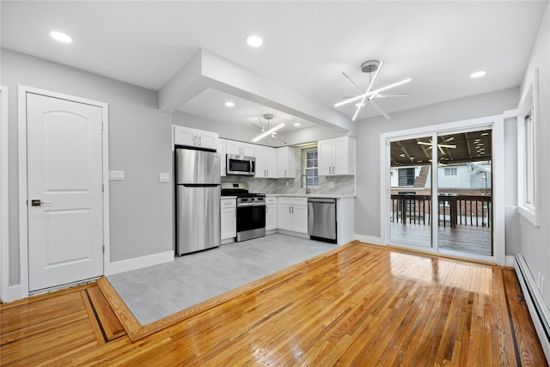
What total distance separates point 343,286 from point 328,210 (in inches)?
79.5

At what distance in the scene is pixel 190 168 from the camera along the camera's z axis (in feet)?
12.4

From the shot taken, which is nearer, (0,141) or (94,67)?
(0,141)

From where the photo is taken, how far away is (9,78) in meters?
2.33

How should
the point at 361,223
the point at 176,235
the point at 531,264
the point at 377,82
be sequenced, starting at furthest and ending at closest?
the point at 361,223
the point at 176,235
the point at 377,82
the point at 531,264

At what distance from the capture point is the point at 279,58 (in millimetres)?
2521

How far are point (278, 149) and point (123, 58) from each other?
3807 millimetres

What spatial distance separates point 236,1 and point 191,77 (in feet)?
3.33

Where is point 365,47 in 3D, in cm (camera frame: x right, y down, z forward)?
(90, -135, 232)

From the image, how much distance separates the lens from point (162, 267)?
3.15 m

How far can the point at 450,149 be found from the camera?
3.87 metres

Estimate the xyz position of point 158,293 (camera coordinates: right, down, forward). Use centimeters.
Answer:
(-120, 113, 240)

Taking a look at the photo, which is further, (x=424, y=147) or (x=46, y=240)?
(x=424, y=147)

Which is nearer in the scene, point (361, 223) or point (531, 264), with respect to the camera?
point (531, 264)

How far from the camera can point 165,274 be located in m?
2.90

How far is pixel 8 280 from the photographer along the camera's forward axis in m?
2.30

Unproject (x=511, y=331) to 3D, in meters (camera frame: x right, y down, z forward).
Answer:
(1.80, 1.12, 1.77)

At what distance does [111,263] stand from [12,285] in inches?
32.3

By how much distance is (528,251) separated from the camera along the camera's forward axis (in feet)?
8.20

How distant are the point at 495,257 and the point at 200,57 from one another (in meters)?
4.62

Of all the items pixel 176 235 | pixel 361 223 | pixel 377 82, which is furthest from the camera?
pixel 361 223

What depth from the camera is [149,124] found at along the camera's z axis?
3.26 meters

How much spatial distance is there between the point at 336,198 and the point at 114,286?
3554 millimetres
